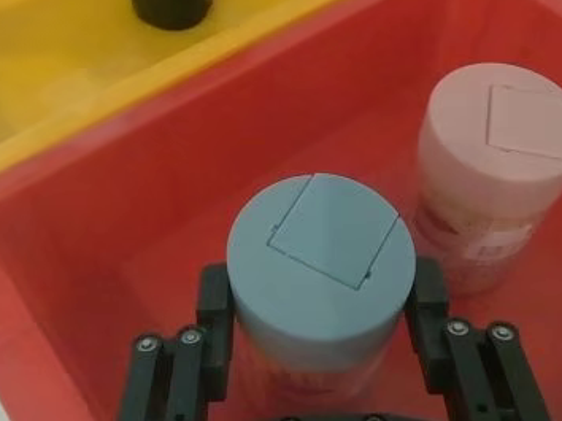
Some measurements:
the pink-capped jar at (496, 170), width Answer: about 43 mm
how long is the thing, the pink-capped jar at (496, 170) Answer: about 62 mm
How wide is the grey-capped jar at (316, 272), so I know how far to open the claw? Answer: about 44 mm
